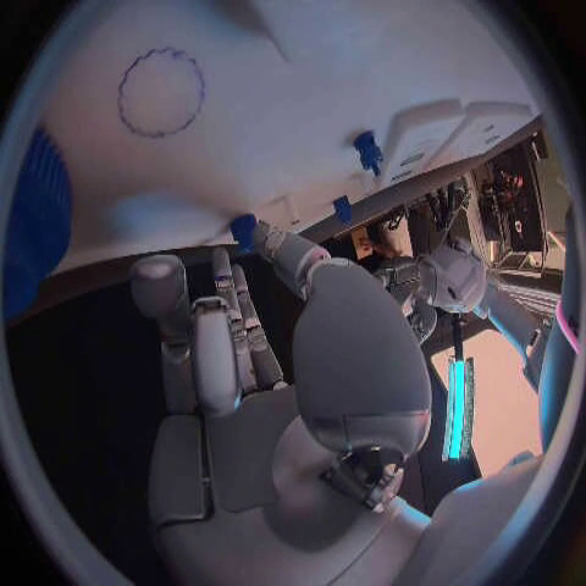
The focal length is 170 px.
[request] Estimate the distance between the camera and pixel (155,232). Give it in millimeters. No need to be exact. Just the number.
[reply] 78
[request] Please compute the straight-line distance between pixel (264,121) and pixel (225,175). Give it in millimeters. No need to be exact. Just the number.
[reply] 31
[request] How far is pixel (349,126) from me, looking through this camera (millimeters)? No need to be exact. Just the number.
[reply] 67
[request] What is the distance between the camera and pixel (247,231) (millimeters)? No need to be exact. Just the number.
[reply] 123
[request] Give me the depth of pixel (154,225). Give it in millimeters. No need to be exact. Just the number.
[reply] 72
